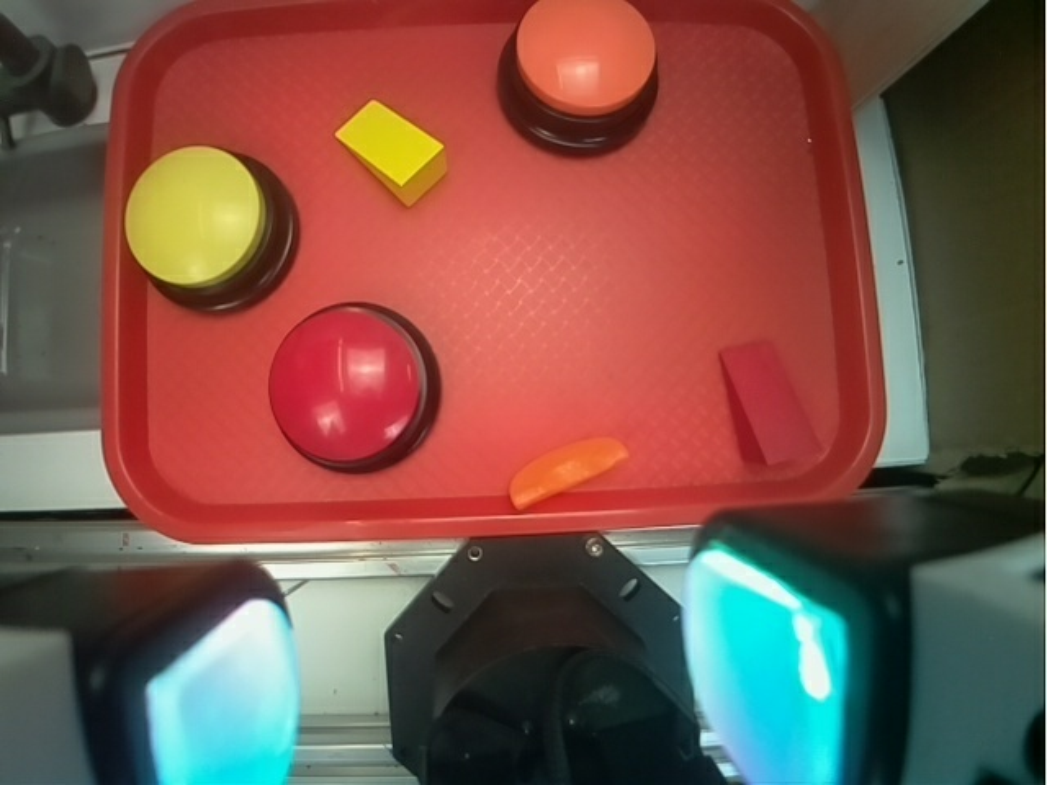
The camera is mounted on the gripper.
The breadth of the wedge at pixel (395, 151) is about 3.5 cm.
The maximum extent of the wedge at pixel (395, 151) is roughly 5.9 cm.
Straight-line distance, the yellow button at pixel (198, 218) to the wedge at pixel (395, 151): 10.7 cm.
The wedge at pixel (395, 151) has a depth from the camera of 28.5 cm.
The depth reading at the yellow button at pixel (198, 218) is 26.5 cm.
